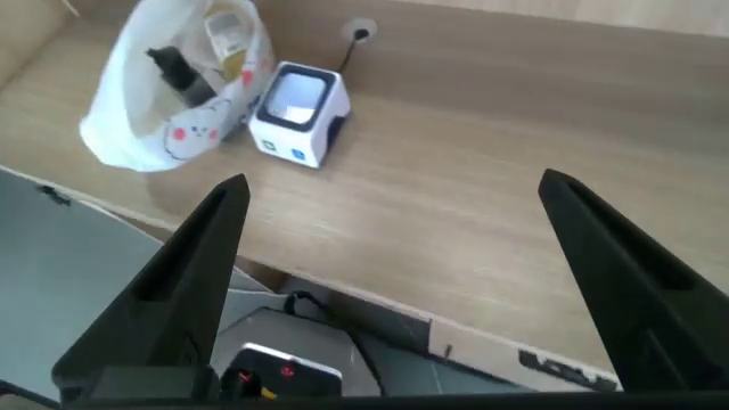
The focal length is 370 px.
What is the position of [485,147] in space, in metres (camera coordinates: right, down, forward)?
(0.154, -0.070, 0.466)

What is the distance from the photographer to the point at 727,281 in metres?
0.372

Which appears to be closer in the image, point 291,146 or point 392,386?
point 291,146

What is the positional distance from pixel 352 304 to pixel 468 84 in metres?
0.754

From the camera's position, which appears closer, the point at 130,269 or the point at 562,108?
the point at 562,108

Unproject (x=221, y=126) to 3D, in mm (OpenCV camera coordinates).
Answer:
(-183, -99, 481)

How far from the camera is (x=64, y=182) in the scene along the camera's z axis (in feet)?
1.669

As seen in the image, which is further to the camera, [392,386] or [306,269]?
[392,386]

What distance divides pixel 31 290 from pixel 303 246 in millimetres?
1365

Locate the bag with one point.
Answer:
[171, 97]

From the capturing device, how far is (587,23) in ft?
1.776

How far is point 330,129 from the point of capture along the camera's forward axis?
478 mm

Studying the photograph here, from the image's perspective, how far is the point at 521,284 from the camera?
1.274ft

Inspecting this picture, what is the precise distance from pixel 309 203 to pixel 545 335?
0.959 feet

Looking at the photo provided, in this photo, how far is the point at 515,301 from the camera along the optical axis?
1.250 feet

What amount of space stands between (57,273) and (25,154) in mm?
975

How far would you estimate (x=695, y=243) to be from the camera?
390 millimetres

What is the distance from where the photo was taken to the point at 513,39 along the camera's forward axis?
54.7cm
